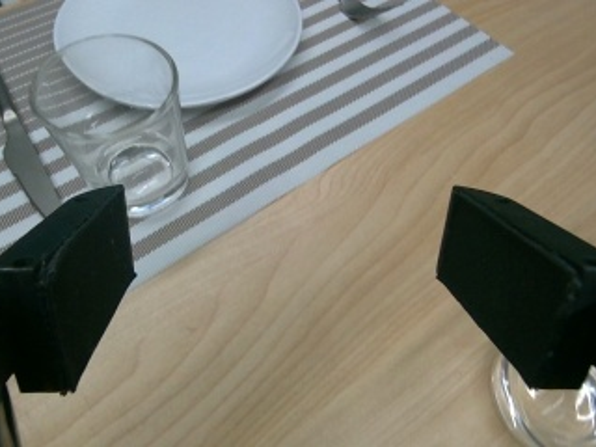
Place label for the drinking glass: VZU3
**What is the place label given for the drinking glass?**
The drinking glass's place label is VZU3.

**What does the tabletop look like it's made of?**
Light-coloured wood

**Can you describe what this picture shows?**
A gripper with two black fingers is over a wooden-looking table that has a place setting with a plate, a glass and cutlery on a striped mat.

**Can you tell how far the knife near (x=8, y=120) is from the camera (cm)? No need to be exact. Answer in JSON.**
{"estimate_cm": 27}

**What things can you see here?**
There is a white plate, a drinking glass, a knife, part of a fork, a striped placemat, another clear glass object, and two black gripper fingers.

